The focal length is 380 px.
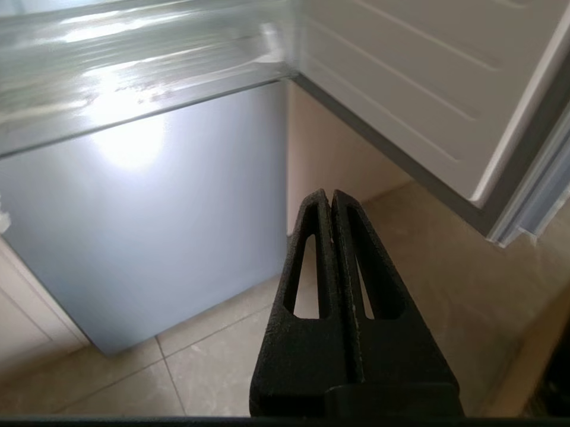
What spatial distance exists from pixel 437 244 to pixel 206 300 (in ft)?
2.739

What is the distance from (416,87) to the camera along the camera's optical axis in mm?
436

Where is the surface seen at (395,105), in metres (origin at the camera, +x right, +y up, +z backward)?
(0.139, 0.137, -0.480)

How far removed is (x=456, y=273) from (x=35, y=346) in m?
1.291

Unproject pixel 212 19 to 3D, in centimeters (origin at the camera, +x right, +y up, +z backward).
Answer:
(-9.3, 25.3, -50.6)

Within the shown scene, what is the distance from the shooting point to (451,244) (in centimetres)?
138.4

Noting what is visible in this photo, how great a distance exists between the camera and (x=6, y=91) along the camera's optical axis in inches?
17.01

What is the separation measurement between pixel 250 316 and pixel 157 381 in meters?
0.315

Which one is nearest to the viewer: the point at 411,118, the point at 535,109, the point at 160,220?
the point at 535,109

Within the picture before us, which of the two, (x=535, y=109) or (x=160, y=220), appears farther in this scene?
(x=160, y=220)

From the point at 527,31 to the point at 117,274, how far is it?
0.896 m

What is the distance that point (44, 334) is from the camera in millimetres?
1045

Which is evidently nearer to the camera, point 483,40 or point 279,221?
point 483,40

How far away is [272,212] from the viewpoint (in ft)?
3.469

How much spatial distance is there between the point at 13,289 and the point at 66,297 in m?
0.132

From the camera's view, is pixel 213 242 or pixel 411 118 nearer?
pixel 411 118

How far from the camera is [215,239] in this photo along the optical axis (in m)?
1.012

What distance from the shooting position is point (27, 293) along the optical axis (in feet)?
3.063

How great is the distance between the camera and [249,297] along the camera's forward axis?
49.64 inches

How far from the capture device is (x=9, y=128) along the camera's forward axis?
45.8cm

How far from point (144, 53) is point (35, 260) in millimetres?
525

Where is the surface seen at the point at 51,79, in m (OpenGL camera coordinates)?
(-0.265, 0.154, -0.448)

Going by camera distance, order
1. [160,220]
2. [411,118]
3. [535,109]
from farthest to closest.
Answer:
[160,220], [411,118], [535,109]
